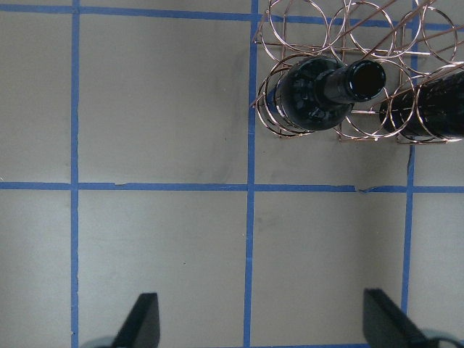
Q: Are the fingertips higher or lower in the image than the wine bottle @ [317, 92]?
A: lower
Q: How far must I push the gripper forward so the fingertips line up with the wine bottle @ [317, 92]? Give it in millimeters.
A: 136 millimeters
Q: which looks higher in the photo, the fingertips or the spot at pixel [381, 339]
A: the fingertips
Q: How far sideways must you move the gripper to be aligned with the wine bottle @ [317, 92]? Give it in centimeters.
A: 5.9 centimeters to the right
